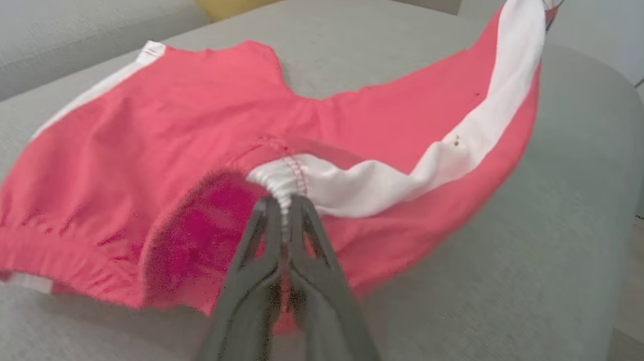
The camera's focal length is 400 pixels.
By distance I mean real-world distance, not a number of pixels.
Q: How far off is point <570, 85> from point <176, 340>? A rough figure will do.
A: 18 inches.
Q: How far from the camera would you say point <394, 289> is? A rough figure will do.
A: 9 inches.
Q: Work out how far point <56, 168> is from point <124, 354>. A rough figure will do.
A: 4 inches.
